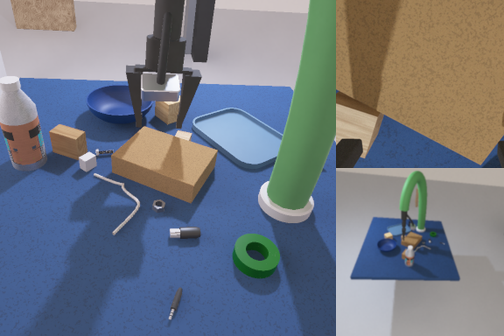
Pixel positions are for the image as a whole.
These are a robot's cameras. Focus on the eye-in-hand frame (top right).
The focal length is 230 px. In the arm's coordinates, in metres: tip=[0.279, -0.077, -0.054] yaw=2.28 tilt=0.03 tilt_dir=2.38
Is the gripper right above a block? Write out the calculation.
Block: at (349, 122)
Where the gripper would land: (430, 136)
Gap right in the image ~ -0.048 m
Gap up in the image ~ 0.003 m
Image right, in the arm's axes = (cos(yaw), sin(yaw)) = (cos(2.28), sin(2.28)) = (-0.651, 0.759)
Image up, in the arm's axes = (-sin(yaw), cos(yaw)) = (-0.759, -0.651)
Move = gap right * image right + gap up * image up = -0.048 * (-0.651, 0.759) + 0.003 * (-0.759, -0.651) = (0.029, -0.038) m
Goal = tip + move = (0.279, -0.077) + (0.029, -0.038) = (0.308, -0.115) m
Length of the move = sqrt(0.029**2 + (-0.038)**2) = 0.048 m
Lined up (within 0.02 m)? 0.048 >= 0.02, so no
